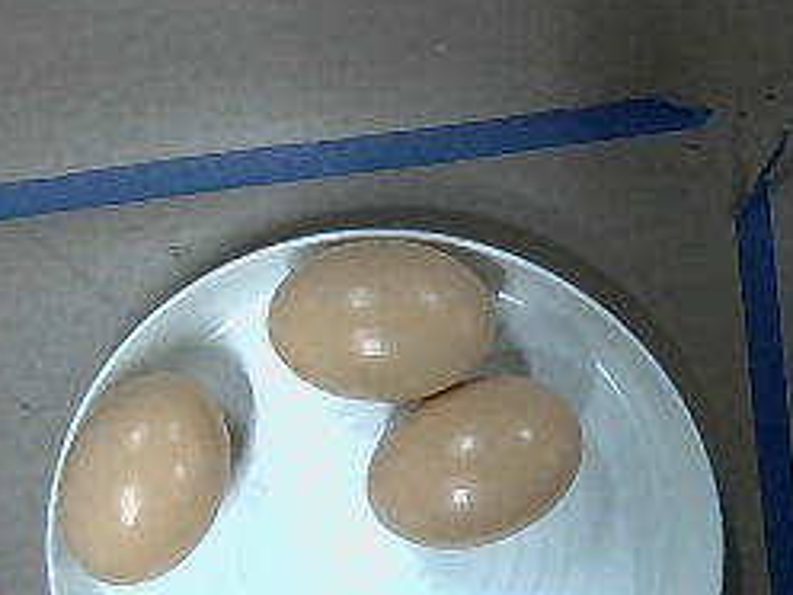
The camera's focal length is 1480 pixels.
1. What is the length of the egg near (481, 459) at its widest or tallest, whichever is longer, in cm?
It comes to about 5.9 centimeters.
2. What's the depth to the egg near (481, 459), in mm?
Around 379 millimeters.
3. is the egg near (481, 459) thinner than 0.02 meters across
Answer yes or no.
no
